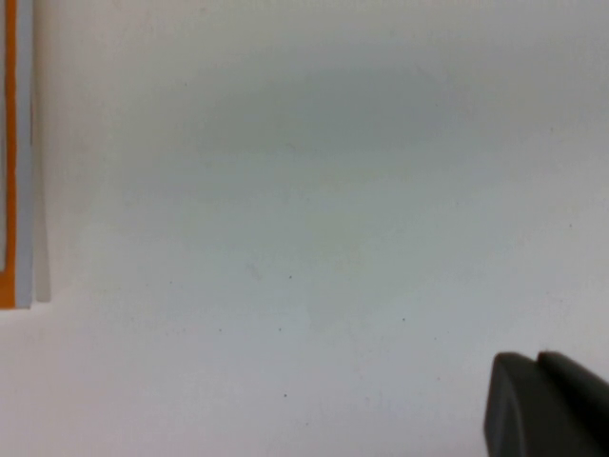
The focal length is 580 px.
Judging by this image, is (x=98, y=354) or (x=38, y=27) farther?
(x=38, y=27)

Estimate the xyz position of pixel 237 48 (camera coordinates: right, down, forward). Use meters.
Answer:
(-0.036, -0.105, 0.316)

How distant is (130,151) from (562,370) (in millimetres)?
258

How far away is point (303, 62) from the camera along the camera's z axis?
1.019 feet

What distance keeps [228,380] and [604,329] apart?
178 millimetres

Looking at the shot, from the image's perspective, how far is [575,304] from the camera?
0.273 m

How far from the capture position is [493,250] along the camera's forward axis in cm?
28.1

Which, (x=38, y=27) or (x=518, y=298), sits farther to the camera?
(x=38, y=27)

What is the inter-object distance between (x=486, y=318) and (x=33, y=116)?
261 mm

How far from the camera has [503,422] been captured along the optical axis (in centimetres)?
10.6

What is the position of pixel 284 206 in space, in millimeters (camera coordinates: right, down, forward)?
(-10, -18, 296)

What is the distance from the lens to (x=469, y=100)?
0.297 metres

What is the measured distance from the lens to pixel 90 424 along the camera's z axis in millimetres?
284

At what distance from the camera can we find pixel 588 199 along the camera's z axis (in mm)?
282

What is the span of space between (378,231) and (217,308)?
0.293 feet

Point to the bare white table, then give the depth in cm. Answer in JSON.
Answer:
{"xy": [304, 210], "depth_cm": 29.4}

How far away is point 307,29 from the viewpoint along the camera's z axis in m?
0.314
